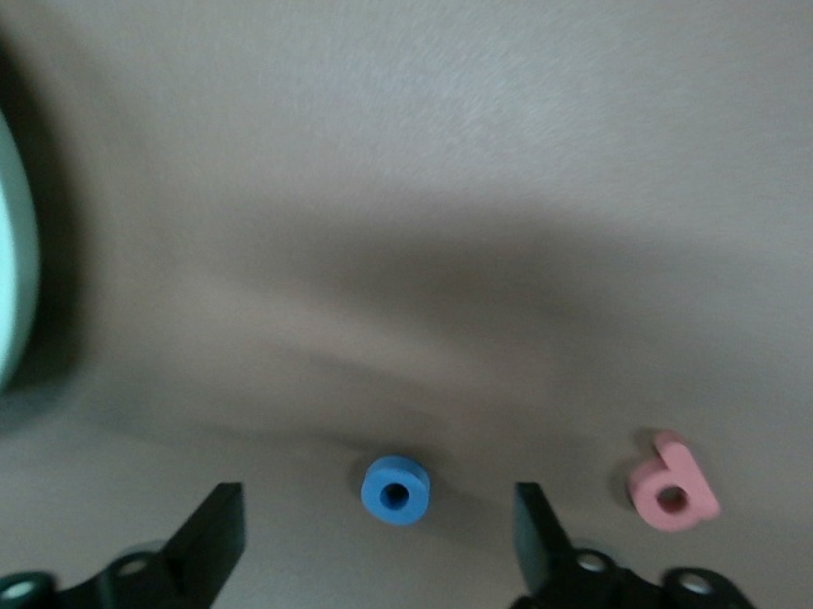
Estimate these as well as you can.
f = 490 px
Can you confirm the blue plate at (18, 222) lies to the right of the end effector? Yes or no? No.
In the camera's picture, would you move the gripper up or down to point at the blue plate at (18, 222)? up
